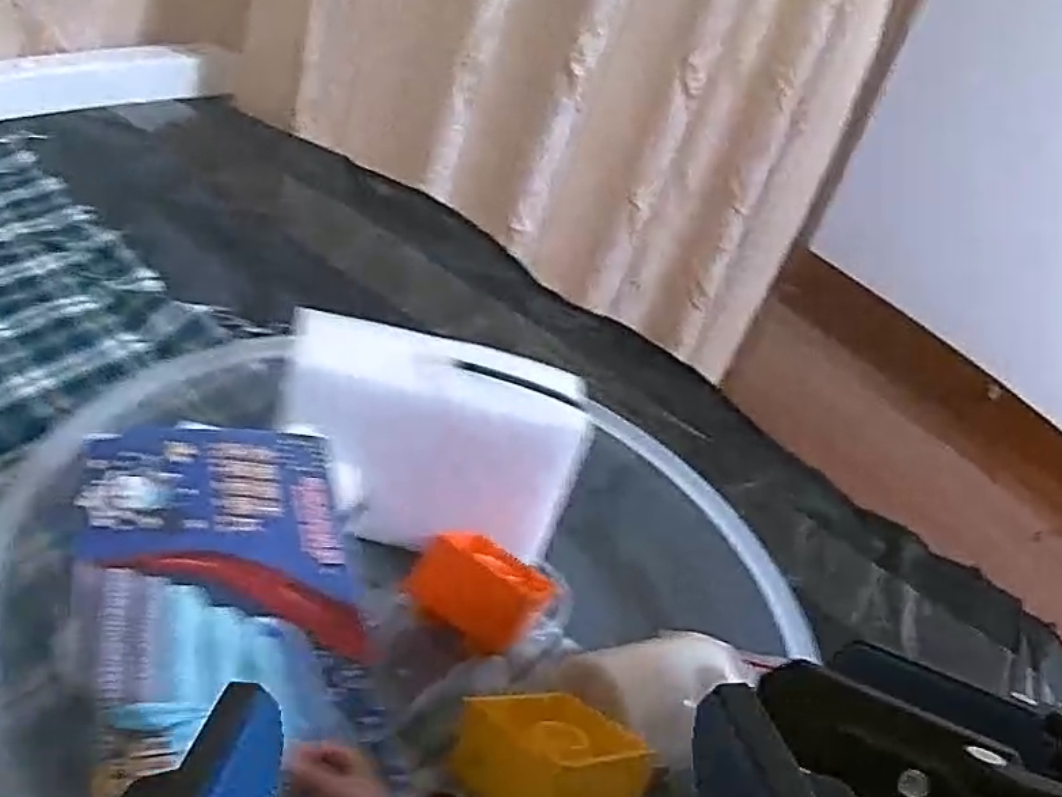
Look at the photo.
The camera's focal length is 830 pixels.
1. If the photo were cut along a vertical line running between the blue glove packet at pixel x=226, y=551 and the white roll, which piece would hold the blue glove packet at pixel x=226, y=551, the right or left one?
Left
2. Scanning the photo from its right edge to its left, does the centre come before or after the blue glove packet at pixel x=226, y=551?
Before
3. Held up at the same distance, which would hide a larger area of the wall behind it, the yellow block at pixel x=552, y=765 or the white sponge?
The white sponge
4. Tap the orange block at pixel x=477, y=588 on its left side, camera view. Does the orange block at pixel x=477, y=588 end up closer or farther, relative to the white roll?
Closer
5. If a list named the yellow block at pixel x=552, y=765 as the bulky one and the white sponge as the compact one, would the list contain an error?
Yes
